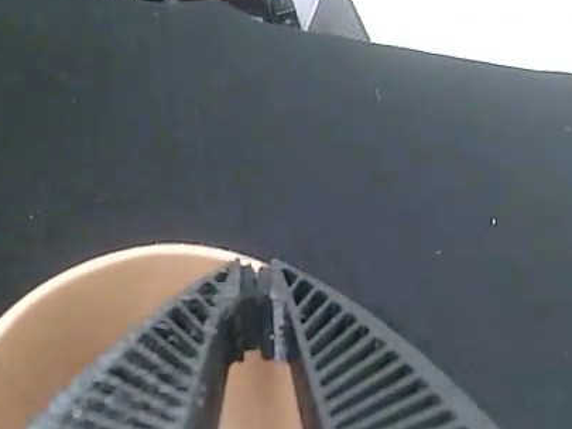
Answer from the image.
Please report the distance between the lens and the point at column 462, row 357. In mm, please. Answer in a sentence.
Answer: The camera is 268mm from the point at column 462, row 357.
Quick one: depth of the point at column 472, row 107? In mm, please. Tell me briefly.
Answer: Maybe 398mm.
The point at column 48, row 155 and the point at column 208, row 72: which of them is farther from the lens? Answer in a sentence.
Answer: It would be the point at column 208, row 72.
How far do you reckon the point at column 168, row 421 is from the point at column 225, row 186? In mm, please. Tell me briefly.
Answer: Estimated: 213mm.
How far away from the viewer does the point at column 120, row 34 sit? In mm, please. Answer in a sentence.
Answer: It's roughly 362mm from the lens.
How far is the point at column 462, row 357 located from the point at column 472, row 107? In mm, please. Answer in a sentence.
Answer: I'd say 187mm.
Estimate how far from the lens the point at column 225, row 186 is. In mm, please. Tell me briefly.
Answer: Looks like 302mm.
